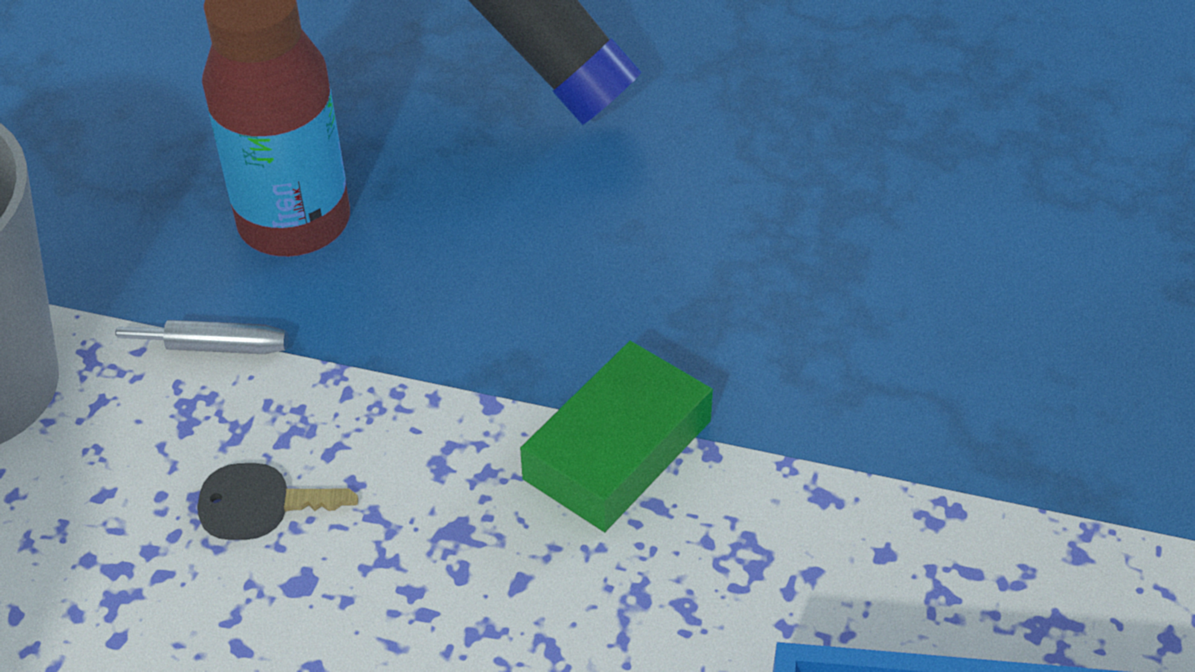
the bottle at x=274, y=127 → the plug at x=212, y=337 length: 74 millimeters.
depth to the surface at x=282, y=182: 596 millimeters.
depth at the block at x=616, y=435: 544 millimeters.
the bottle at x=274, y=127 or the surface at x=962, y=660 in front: The surface at x=962, y=660.
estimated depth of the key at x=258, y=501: 547 millimeters.
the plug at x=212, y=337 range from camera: 585 millimeters.
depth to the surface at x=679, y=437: 553 millimeters.
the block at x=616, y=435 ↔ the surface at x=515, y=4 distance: 178 millimeters.
